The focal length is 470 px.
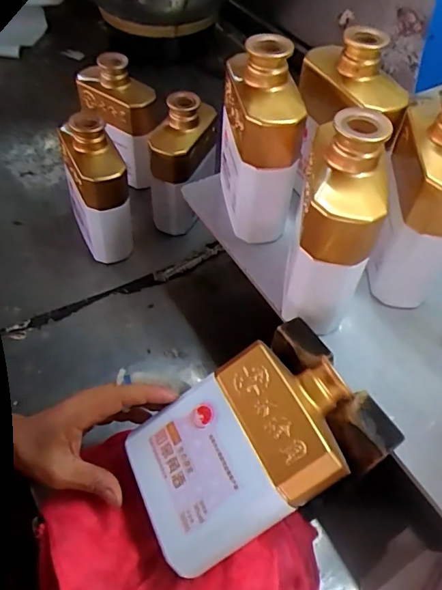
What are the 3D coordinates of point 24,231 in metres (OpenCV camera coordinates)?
(-0.270, -0.087, 0.642)

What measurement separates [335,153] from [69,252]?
0.422 metres

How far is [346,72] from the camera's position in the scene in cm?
40.1

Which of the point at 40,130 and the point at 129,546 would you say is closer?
the point at 129,546

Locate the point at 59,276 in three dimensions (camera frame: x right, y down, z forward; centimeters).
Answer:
(-20.7, -2.4, 59.6)

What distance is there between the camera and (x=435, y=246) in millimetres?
365

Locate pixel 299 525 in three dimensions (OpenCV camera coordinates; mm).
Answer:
(65, 190, 385)

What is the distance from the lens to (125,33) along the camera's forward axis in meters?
0.946

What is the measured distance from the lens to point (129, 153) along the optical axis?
2.225 ft

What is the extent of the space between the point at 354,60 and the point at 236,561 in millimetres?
411

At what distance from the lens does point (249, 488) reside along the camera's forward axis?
0.312 m

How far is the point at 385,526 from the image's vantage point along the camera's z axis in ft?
1.389

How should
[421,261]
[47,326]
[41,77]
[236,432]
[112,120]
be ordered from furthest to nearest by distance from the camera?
[41,77], [112,120], [47,326], [421,261], [236,432]

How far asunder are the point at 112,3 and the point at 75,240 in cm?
55.2

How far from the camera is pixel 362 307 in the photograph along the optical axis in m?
0.440

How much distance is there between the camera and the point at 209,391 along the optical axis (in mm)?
355

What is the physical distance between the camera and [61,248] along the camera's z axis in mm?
633

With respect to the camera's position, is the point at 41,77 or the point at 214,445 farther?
the point at 41,77

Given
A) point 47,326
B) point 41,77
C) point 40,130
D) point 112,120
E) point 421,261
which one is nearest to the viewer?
point 421,261

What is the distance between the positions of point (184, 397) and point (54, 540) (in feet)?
0.459

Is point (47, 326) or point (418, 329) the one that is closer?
point (418, 329)

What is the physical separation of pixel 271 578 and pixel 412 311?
0.822 feet

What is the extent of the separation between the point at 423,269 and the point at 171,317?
0.289 metres
